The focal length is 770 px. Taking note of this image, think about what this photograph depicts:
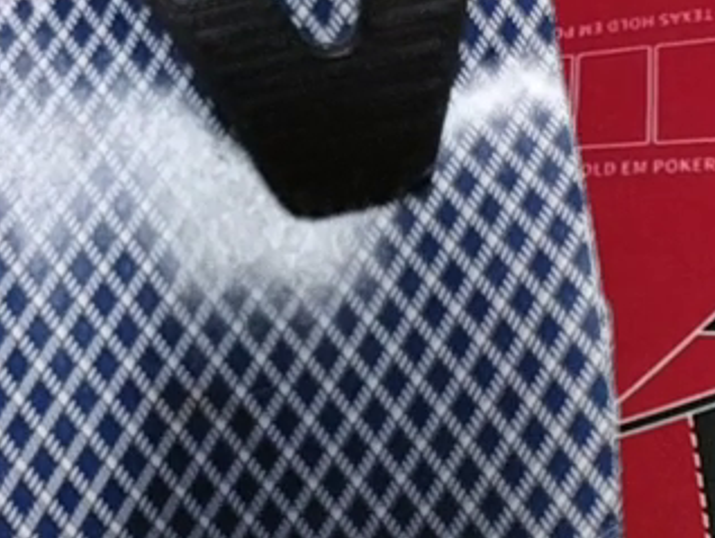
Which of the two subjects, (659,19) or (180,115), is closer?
(180,115)

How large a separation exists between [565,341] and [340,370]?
21 millimetres

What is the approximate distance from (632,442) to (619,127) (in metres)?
0.130

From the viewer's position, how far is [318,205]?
7.0cm

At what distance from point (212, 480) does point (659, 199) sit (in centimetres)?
27.0

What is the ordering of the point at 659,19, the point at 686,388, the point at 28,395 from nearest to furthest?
the point at 28,395 < the point at 686,388 < the point at 659,19

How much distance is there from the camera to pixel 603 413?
0.225 ft

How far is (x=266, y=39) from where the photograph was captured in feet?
0.212

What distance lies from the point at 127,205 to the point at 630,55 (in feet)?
0.969

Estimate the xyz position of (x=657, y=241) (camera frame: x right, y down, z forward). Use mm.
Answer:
(120, -9, 291)

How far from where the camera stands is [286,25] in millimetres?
65

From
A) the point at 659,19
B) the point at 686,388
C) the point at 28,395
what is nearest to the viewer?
the point at 28,395

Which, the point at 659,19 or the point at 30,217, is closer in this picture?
the point at 30,217

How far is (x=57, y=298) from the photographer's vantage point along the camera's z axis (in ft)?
0.218

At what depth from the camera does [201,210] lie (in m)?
0.069

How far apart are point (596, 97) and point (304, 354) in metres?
0.287

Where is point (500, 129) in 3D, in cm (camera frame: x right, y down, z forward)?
(1.4, -1.3, 7.3)

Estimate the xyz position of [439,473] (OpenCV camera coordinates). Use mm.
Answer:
(7, 18, 66)

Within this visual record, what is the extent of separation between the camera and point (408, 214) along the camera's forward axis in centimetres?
7.1

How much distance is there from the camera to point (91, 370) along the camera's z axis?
66mm

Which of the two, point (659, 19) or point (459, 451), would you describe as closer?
point (459, 451)

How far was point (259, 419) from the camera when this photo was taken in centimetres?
6.7
